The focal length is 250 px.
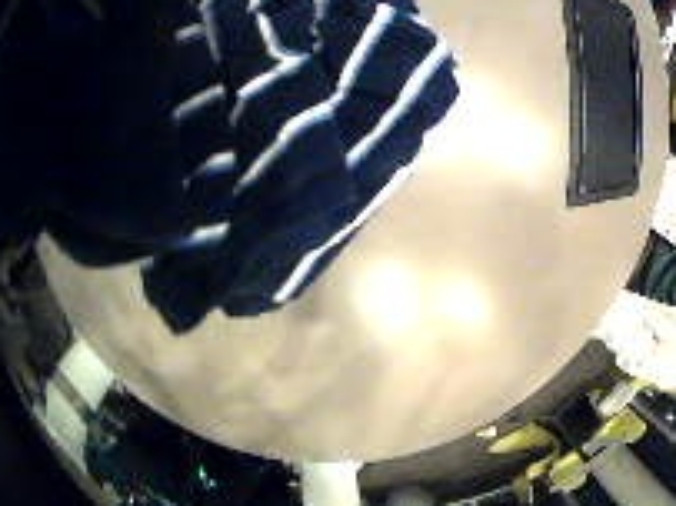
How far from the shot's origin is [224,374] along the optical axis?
24.4cm

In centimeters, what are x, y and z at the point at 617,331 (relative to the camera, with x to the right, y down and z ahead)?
(55.9, 22.6, 32.0)

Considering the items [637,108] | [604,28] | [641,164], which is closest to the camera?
[604,28]

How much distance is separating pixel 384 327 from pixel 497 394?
0.683ft

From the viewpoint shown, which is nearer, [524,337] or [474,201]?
[474,201]

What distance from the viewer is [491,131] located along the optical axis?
5.39 inches

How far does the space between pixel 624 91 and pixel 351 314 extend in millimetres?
344

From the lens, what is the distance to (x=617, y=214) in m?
0.159

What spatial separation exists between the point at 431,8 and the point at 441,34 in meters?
0.021

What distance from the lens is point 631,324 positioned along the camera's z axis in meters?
0.295

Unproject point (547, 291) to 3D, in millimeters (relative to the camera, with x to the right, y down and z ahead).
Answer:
(203, 52, 197)

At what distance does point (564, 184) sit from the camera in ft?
0.490

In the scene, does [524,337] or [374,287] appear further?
[524,337]

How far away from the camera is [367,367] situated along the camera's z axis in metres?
0.230

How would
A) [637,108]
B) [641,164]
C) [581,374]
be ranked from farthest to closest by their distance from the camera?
1. [581,374]
2. [641,164]
3. [637,108]

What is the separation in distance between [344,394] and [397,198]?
0.666 ft

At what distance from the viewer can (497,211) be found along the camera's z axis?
16.3cm

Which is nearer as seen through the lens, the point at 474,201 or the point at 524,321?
the point at 474,201

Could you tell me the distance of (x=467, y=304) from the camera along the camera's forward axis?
0.200m

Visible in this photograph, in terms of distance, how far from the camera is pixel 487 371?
0.796ft

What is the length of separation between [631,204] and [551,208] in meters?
0.147

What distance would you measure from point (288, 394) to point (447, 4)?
14.15 inches

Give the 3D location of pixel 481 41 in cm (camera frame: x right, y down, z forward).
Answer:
(8.9, -14.1, 10.9)
